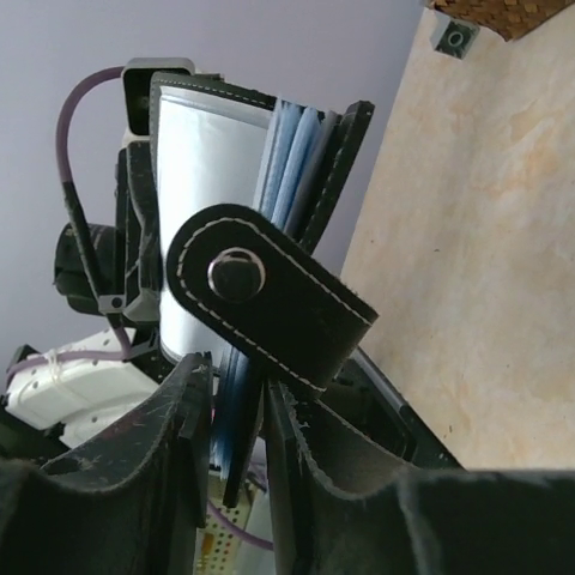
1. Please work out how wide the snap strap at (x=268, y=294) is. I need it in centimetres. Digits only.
2.5
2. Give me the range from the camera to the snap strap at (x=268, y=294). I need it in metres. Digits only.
0.110
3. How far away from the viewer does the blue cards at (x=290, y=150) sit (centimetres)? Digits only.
11.6
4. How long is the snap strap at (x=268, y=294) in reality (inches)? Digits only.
1.8
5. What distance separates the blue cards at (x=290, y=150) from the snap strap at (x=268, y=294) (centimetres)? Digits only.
3.3
